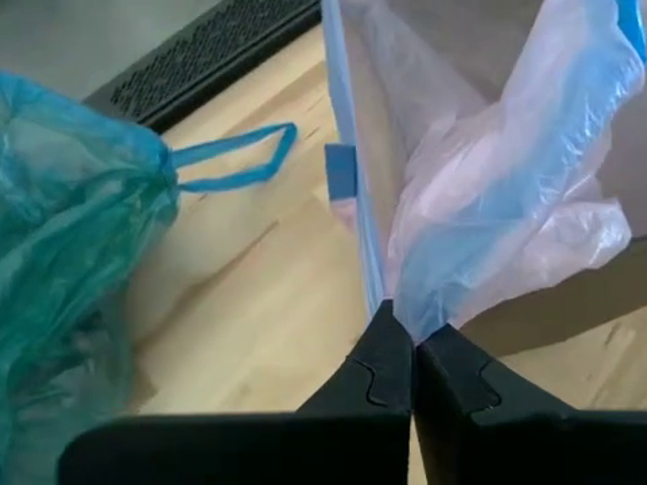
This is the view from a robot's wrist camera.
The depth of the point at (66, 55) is 186.2 cm.
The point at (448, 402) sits 6.4 cm from the camera.
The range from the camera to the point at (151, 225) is 34.6 cm.
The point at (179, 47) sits 88.9 cm from the camera.
